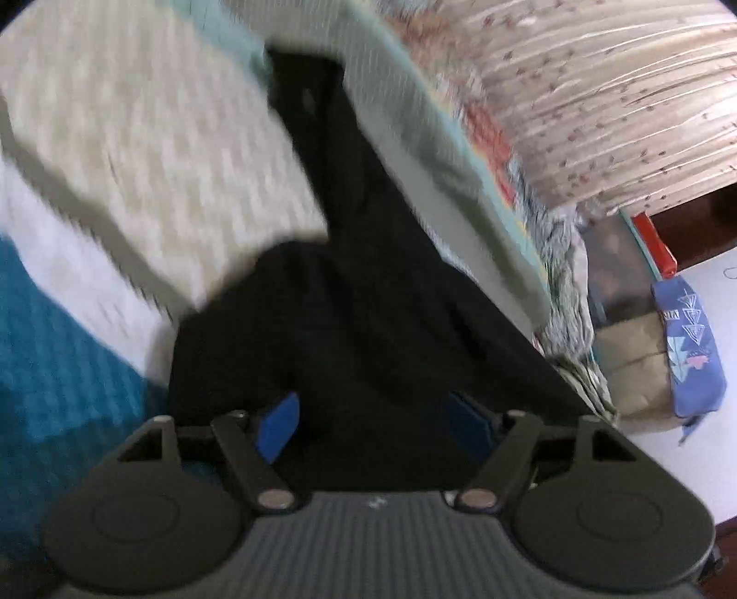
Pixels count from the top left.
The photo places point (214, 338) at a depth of 7.0 inches.
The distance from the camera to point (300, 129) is 11.9 inches.
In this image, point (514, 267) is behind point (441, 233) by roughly 6.6 inches.
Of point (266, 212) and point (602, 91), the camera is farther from point (602, 91).
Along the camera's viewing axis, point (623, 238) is 45.8 inches out.
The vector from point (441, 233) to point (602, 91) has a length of 42.8 inches.
